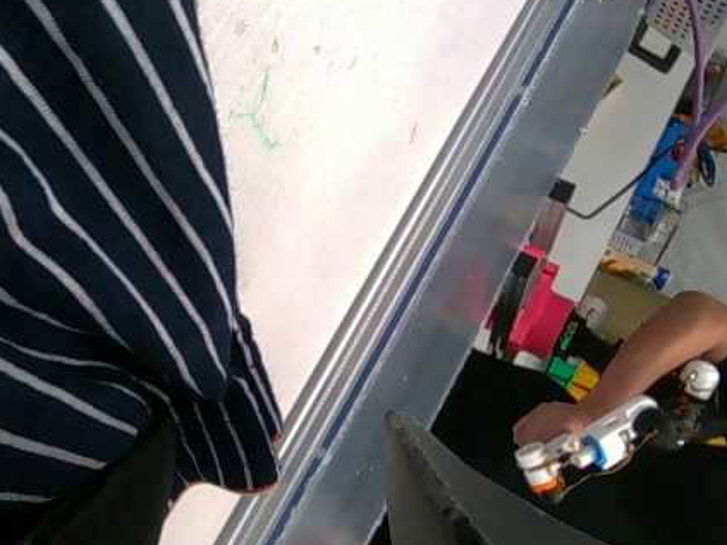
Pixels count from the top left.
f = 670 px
### distance camera the spot at <198, 506>
Report lengths in mm. Return JSON.
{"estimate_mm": 224}

### As seen in the photo, which lies farther from the camera: the spot at <110, 117> or the spot at <133, 537>? Return JSON.
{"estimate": "spot at <133, 537>"}

### Which one's nearer, the spot at <336, 501> or the spot at <183, 67>? Return JSON.
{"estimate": "spot at <183, 67>"}

### which is deeper the spot at <62, 301> or the spot at <322, 494>
Return JSON.
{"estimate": "spot at <322, 494>"}

### In three-dimensional space, how far apart are the spot at <336, 501> and the spot at <133, 537> in mm? Return JSON.
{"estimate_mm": 346}

